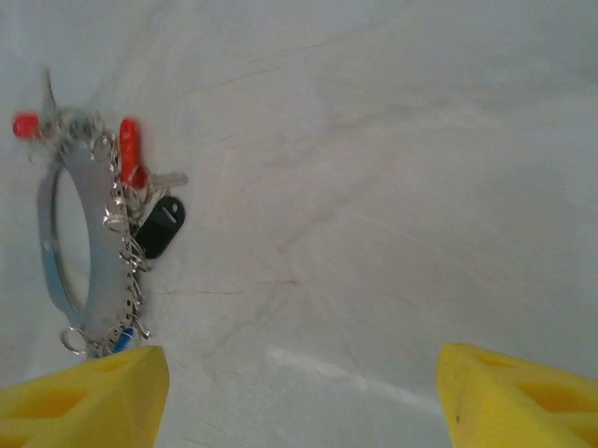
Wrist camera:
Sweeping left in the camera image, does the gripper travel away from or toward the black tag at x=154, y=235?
toward
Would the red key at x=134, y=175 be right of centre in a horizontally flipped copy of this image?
yes
